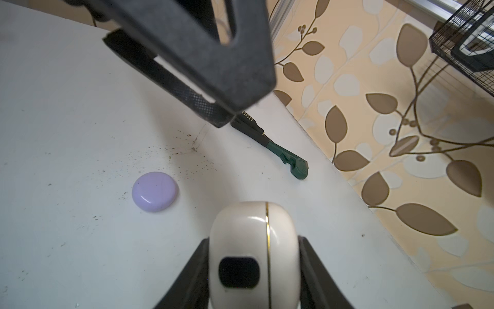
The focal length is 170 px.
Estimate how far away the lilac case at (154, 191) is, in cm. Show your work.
Physical size ≈ 4.9 cm
Endpoints: (140, 177), (169, 206)
Size in the image = √((169 - 140)² + (206 - 177)²) = 41 px
Distance from the camera = focal length × physical size / size in the image = 170 × 4.9 / 41 = 20.3 cm
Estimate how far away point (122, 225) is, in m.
0.191
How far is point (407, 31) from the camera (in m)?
0.447
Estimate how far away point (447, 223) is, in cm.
43.4
